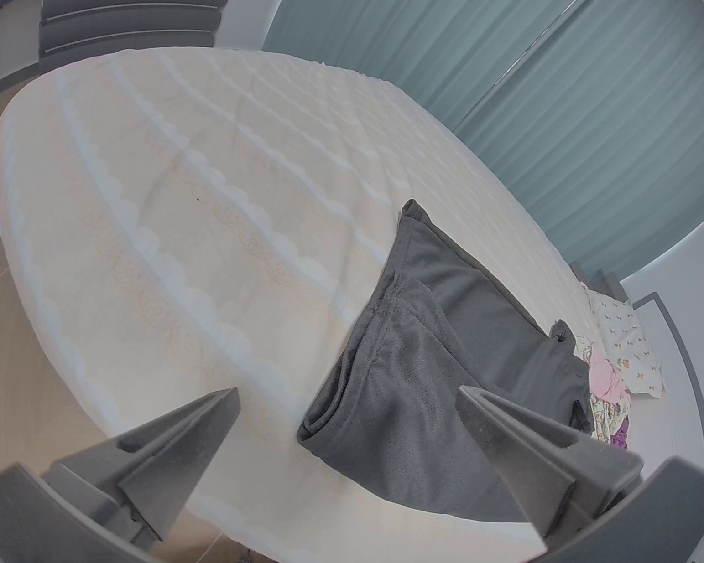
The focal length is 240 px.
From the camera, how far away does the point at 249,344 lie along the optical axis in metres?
0.127

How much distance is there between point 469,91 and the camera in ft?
3.573

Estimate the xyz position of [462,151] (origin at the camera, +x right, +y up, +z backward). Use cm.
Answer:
(45.9, 53.5, -85.1)

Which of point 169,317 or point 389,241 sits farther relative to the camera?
point 389,241

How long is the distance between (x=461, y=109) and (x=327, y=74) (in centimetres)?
112.5

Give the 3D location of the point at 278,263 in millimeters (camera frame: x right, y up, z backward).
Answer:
(-51, 13, -162)

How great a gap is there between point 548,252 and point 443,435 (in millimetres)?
1056

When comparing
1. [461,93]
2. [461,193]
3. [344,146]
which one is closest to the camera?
[344,146]

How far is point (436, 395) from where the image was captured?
166 millimetres

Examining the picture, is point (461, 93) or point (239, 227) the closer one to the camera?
point (239, 227)

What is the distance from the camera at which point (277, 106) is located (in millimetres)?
285

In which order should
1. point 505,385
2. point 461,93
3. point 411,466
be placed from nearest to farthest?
point 411,466, point 505,385, point 461,93

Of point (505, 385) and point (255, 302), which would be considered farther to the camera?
point (505, 385)

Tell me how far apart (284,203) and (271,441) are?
0.574 feet

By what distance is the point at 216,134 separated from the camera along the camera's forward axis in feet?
0.632

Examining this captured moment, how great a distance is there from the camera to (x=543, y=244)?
86.0cm

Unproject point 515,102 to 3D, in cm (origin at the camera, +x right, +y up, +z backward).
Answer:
(96.5, 103.9, -99.9)

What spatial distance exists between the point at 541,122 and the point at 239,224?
1708mm

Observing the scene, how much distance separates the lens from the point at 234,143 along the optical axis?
0.199 meters

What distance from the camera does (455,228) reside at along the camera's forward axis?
0.354 meters

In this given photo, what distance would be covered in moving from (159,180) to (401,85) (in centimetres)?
169.6

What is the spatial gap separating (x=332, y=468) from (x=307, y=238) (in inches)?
6.34

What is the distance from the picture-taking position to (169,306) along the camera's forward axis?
0.111 metres
